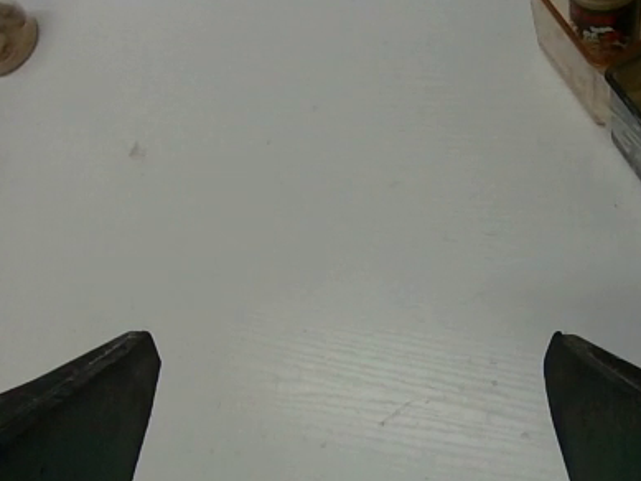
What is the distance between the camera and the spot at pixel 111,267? ~45 centimetres
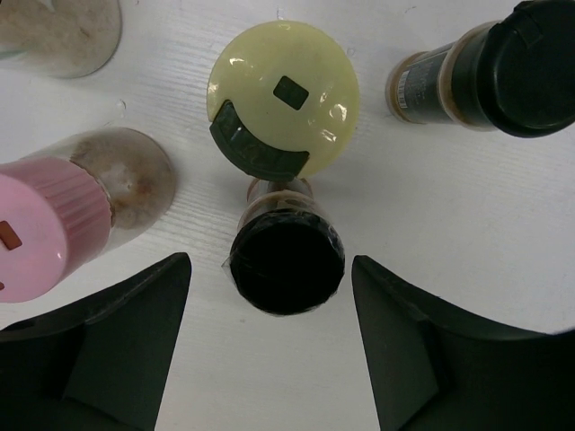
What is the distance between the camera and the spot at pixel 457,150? ~22 centimetres
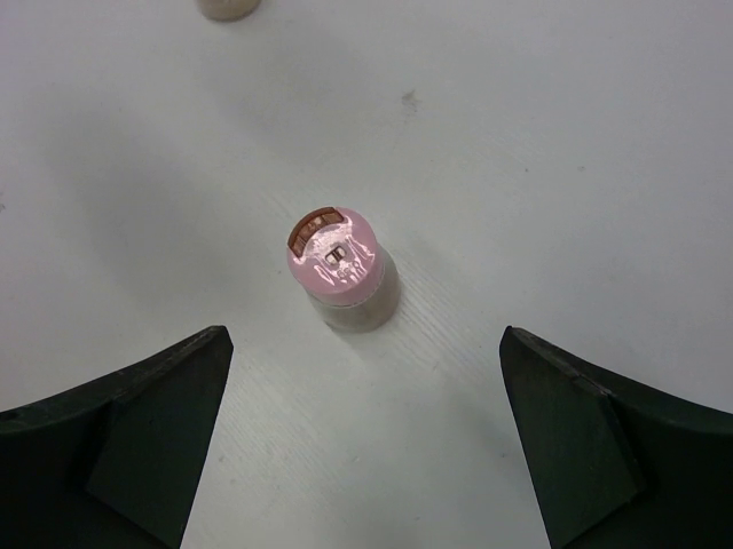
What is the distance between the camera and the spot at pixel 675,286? ~30 centimetres
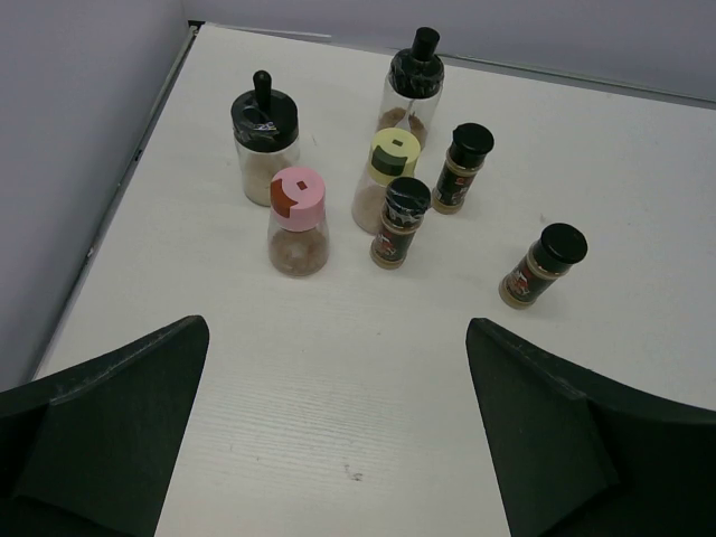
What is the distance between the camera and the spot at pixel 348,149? ~53 centimetres
